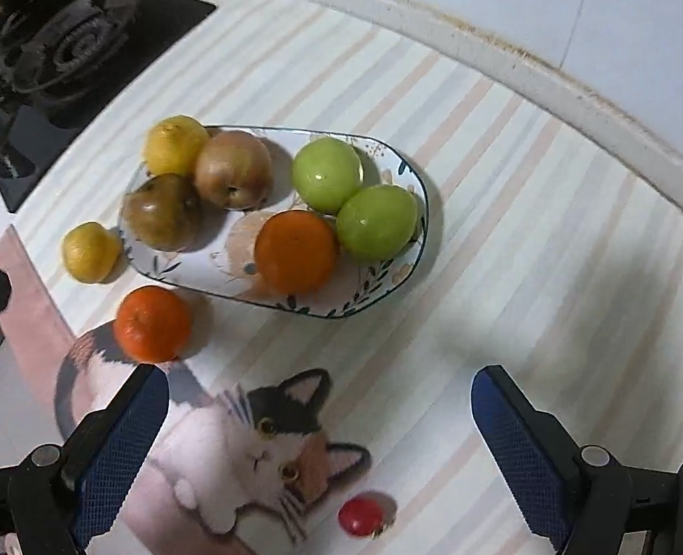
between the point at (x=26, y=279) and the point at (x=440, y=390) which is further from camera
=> The farther one is the point at (x=26, y=279).
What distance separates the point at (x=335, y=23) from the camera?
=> The depth is 0.429 m.
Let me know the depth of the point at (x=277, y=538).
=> Looks like 0.276 m.
